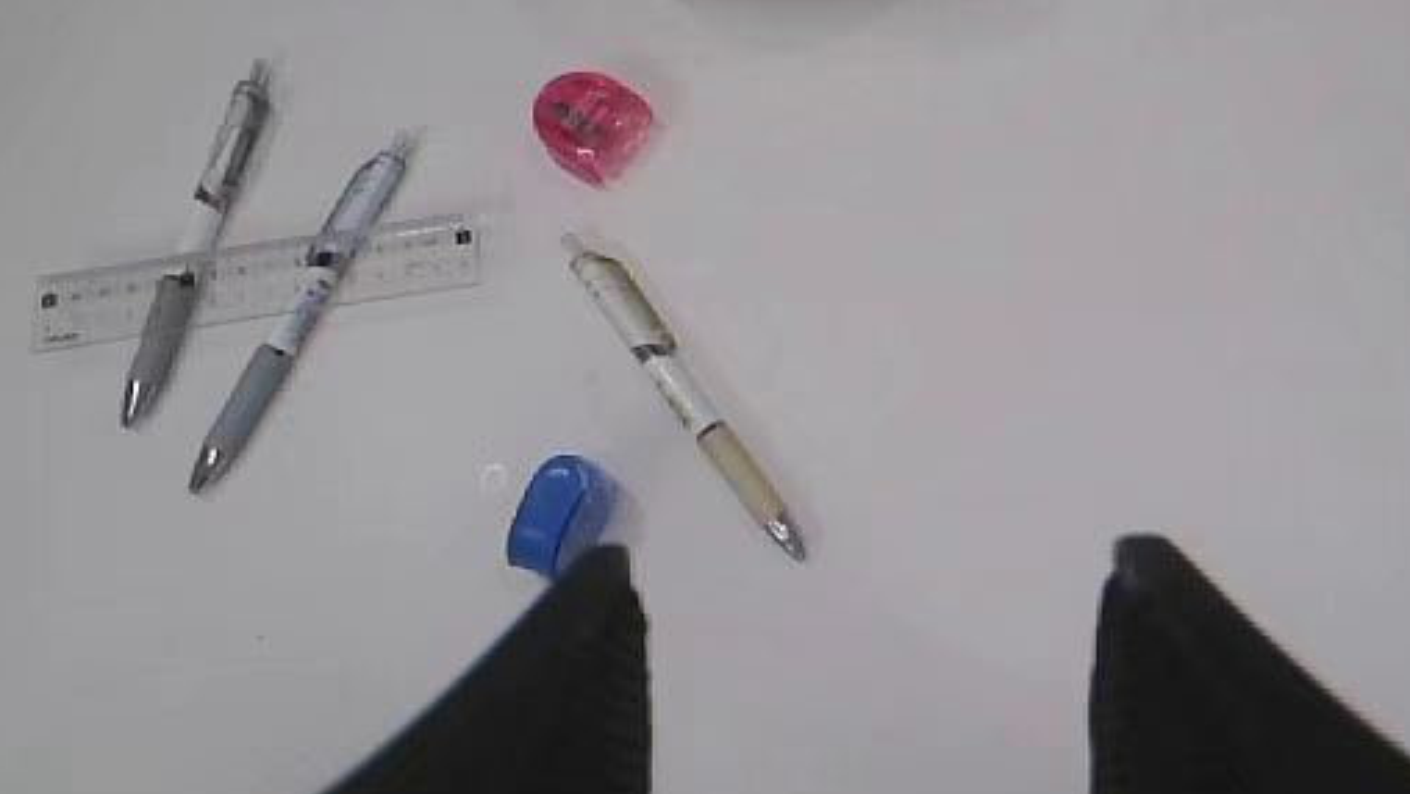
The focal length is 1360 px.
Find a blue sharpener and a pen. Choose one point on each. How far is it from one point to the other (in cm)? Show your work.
Blue sharpener: at (567, 506), depth ≈ 43.4 cm
Pen: at (367, 192), depth ≈ 50.8 cm
Difference in the image plane ≈ 13.9 cm
Depth difference = 50.8 - 43.4 = 7.4 cm
Straight-line distance = √(difference in the image plane² + depth difference²) = √(13.9² + 7.4²) = 15.7 cm
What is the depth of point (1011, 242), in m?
0.497
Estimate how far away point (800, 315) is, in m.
0.491
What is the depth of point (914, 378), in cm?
47.9
